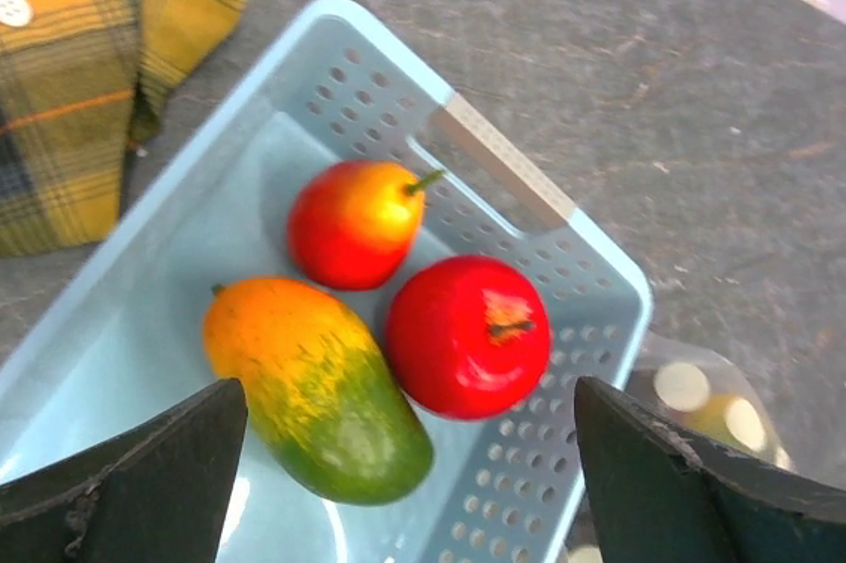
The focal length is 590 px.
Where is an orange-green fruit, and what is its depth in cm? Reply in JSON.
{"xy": [328, 408], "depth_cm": 23.1}
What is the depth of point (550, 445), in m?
0.281
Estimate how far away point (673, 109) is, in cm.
45.1
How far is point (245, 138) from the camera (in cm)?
26.9
